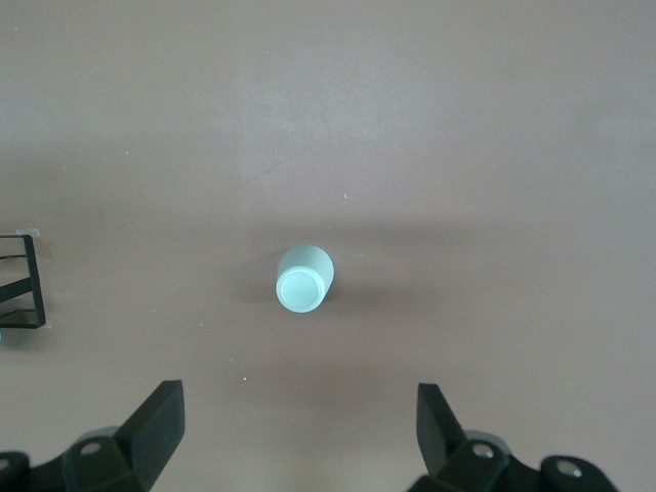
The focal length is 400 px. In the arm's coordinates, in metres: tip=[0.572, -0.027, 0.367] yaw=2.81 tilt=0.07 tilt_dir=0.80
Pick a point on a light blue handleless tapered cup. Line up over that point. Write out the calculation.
Light blue handleless tapered cup: pixel (305, 271)
Where the gripper would land: (327, 243)
Gap right in the image ≈ -0.022 m
Gap up in the image ≈ -0.017 m
Image right, in the arm's axes = (cos(yaw), sin(yaw)) = (cos(2.81), sin(2.81)) = (-0.946, 0.326)
Image up, in the arm's axes = (-sin(yaw), cos(yaw)) = (-0.326, -0.946)
Move = gap right · image right + gap up · image up = -0.022 · (-0.946, 0.326) + (-0.017) · (-0.326, -0.946) = (0.026, 0.009) m
New position = tip + move = (0.572, -0.027) + (0.026, 0.009) = (0.598, -0.018) m
Distance to move = √(0.026² + 0.009²) = 0.028 m
Lined up before the move (within 0.02 m)? 0.028 ≥ 0.02, so no
